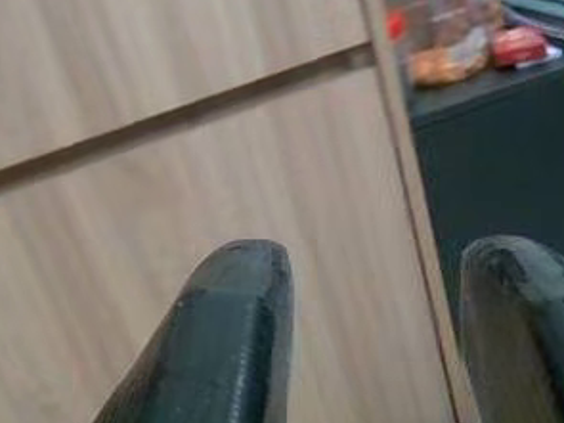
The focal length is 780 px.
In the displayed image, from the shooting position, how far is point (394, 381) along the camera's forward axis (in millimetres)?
855

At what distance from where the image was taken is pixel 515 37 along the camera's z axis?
0.999 meters

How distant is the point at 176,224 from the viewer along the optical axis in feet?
2.348

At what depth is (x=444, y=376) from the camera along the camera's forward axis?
87.1 centimetres

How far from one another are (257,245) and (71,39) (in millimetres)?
576

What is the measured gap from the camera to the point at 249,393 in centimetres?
6.7

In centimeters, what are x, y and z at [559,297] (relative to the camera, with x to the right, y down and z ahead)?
(2.7, 0.8, 7.4)

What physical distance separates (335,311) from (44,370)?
285 millimetres

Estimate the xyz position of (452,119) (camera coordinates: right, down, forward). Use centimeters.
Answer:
(20.2, -11.0, 91.9)

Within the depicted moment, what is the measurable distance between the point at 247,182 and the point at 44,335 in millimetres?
231

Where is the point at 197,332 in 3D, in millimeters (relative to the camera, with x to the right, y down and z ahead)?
(-8, 11, 73)

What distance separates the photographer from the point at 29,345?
722mm

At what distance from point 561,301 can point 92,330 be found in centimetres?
69.7

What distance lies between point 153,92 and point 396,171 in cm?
24.6

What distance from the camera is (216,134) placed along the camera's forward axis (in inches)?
27.30

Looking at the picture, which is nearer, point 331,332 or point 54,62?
point 54,62

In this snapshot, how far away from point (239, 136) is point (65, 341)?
249 millimetres

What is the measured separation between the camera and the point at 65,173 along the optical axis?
672mm

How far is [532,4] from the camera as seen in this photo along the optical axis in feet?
3.540
